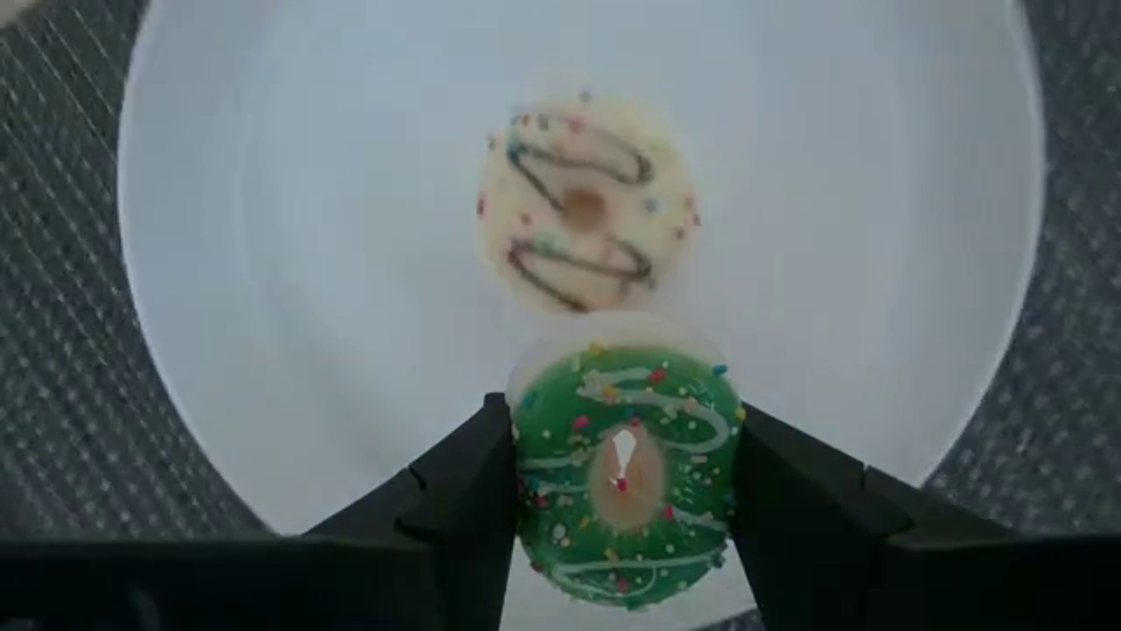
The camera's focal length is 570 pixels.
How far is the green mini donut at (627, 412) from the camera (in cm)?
9.1
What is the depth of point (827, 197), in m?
0.129
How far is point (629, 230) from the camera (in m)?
0.117
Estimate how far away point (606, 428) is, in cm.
8.7
